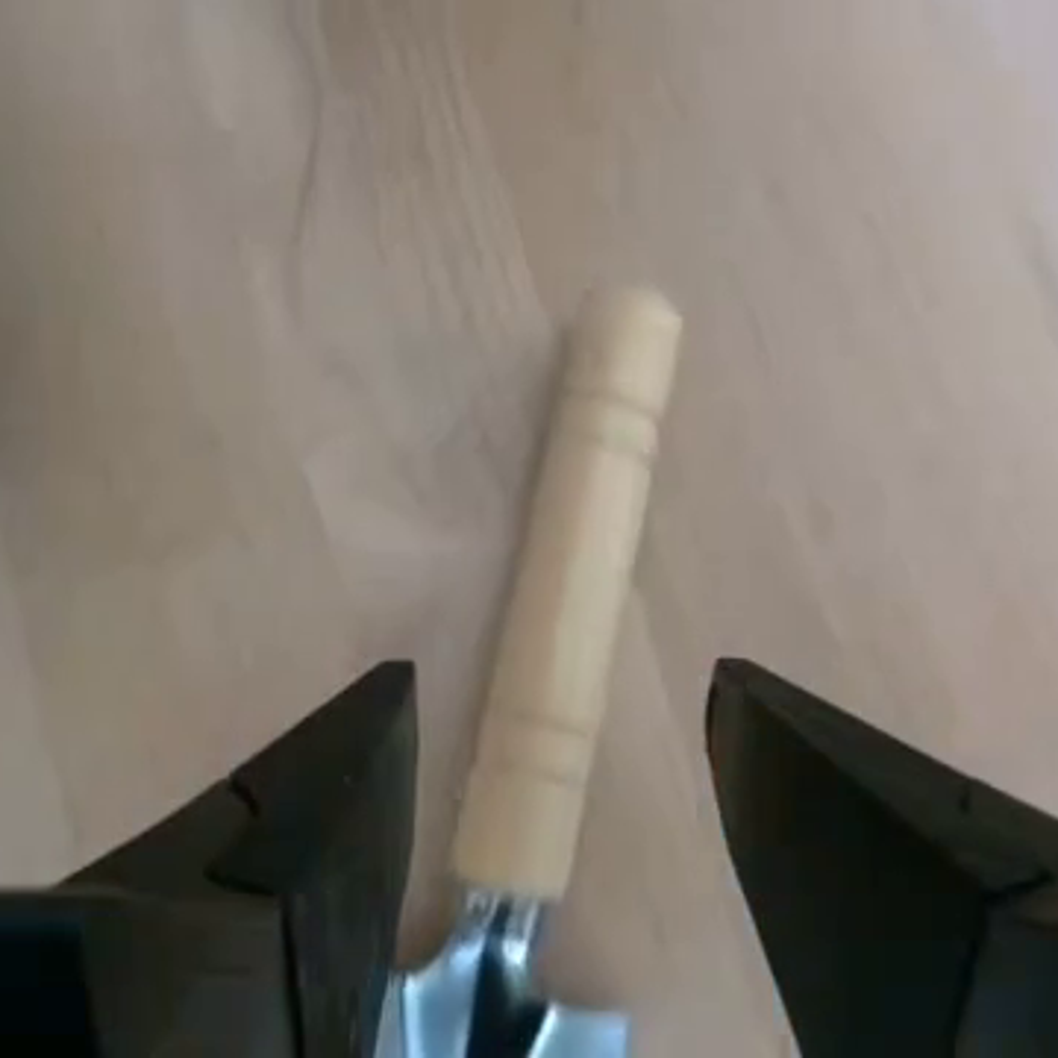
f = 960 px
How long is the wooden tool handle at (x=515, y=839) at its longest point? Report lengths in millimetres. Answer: 104 millimeters.
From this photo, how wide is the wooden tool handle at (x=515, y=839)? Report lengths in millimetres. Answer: 18 millimeters.
